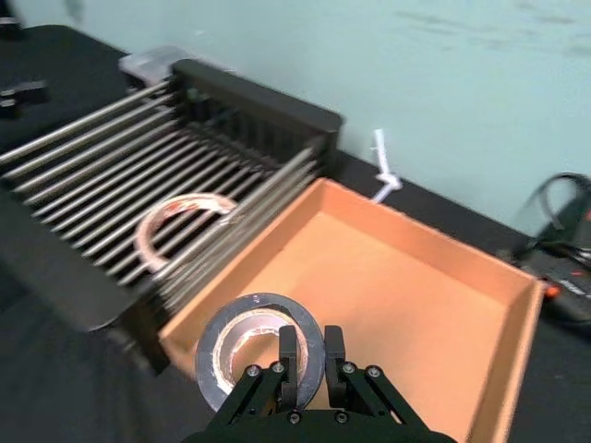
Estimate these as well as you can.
Answer this for the image: the surface at (x=106, y=36) closer to the camera than the surface at (x=36, y=430)?
No
How far would I have to move to get from the surface at (x=364, y=135) to the surface at (x=500, y=29) in a straight line?
0.167 m
Seen from the camera, which is farther off, the surface at (x=473, y=119) or the surface at (x=500, y=29)?
The surface at (x=473, y=119)
Relative to the camera, is the surface at (x=510, y=179) farther off than the surface at (x=364, y=135)?
No
Tell me if the surface at (x=331, y=134) is nearer to the camera than 0.7 m.
Yes
Measure the straight-line distance from the surface at (x=331, y=134) to the surface at (x=473, y=119).
0.135 m
how far apart the surface at (x=510, y=179) and the surface at (x=36, y=430)
0.422 m
